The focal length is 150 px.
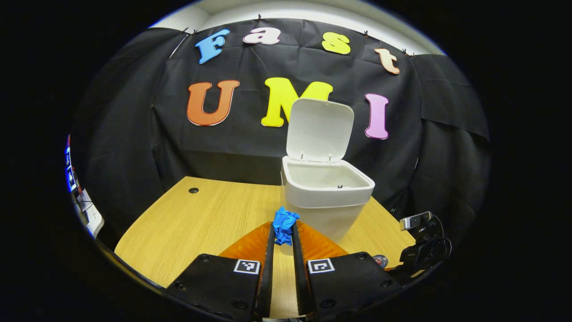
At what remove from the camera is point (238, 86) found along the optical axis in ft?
1.993

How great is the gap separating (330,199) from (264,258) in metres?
0.195

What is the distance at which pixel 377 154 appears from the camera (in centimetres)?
70.4

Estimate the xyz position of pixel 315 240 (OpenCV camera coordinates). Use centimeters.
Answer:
(2.4, 7.2, 10.0)

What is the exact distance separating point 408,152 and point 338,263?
1020 millimetres

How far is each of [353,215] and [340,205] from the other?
70 millimetres

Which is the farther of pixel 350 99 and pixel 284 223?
pixel 350 99

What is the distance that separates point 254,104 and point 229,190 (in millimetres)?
513

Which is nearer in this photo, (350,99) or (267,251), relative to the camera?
(267,251)

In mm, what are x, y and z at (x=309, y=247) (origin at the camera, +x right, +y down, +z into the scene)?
(17, 72, 90)

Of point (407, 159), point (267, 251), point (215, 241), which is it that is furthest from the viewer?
point (407, 159)

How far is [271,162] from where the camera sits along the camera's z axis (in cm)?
78.1

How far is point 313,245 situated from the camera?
9.3cm

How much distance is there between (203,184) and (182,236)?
0.412 m

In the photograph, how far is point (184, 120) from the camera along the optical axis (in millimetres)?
627

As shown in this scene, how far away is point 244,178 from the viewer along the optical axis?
2.639ft

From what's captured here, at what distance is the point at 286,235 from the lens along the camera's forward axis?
0.416 feet

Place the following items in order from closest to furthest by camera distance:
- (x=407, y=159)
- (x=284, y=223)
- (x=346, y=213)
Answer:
1. (x=284, y=223)
2. (x=346, y=213)
3. (x=407, y=159)

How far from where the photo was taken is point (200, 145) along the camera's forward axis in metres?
0.694

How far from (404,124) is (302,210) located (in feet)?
2.879

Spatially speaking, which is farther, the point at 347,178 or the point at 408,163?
the point at 408,163

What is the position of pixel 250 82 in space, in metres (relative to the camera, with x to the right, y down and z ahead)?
(-0.182, -0.466, 0.608)

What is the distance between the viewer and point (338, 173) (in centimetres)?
41.7
